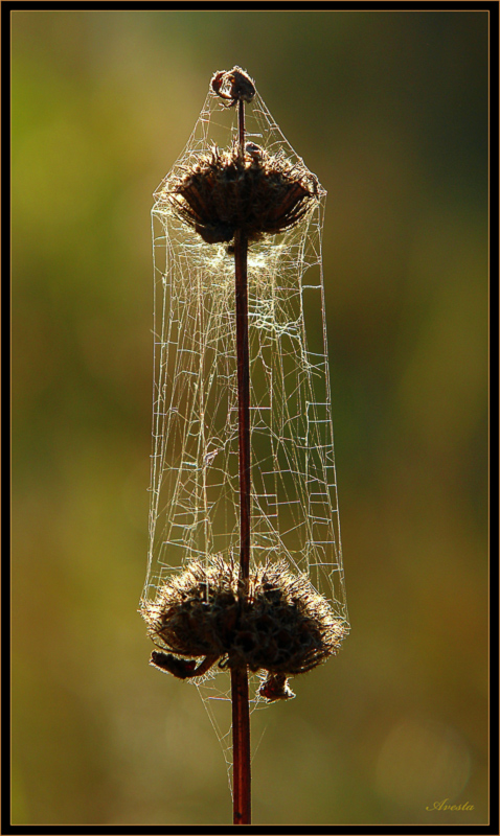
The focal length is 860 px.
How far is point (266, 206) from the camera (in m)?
0.173
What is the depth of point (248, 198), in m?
0.171
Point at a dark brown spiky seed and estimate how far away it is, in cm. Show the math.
Pixel: (242, 622)
Edge pixels: (141, 611), (344, 632)
Span in the image = sqrt((344 - 141)^2 + (632 - 611)^2) = 204 px
Actual span: about 3.9 cm
Depth = focal length * actual span / span in the image = 860 * 3.9 / 204 = 16.4 cm
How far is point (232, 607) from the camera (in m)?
0.163
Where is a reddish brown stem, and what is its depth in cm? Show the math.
Pixel: (242, 414)
Edge pixels: (242, 106), (242, 821)
Span in the image = 821 - 106 = 715 px
Actual span: about 14.5 cm
Depth = focal length * actual span / span in the image = 860 * 14.5 / 715 = 17.4 cm
